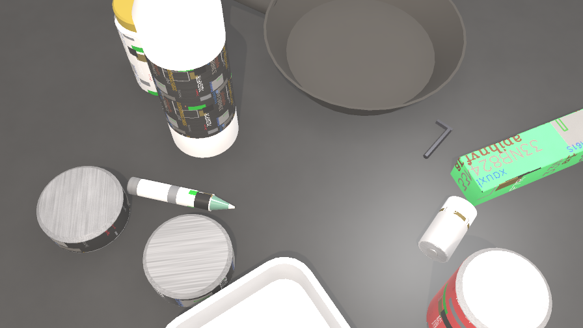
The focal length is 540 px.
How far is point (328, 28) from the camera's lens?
693mm

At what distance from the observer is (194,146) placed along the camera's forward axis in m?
0.581

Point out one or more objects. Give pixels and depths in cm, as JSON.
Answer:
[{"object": "pan", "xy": [364, 49], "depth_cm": 67.5}, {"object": "marker", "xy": [176, 194], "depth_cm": 55.7}, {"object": "hex key", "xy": [439, 139], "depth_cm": 60.8}, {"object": "battery", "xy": [447, 229], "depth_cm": 52.4}]

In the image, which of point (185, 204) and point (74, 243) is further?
point (185, 204)

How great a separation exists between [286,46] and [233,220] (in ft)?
0.795

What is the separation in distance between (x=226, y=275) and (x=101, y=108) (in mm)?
269

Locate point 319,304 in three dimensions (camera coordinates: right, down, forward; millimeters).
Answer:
(26, 130, 497)

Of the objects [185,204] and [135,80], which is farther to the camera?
[135,80]

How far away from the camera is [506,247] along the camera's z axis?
0.550 m

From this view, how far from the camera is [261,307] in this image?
0.515 m

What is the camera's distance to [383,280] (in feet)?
1.746

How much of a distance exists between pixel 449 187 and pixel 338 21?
0.265 meters

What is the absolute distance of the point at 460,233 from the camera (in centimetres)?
52.8

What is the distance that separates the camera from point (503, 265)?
426 millimetres

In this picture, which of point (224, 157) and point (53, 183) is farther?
point (224, 157)

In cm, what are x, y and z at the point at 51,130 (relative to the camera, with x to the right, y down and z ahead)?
(-27.6, -3.8, 61.6)

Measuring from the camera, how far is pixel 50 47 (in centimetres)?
67.8

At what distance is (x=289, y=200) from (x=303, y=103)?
0.129 meters
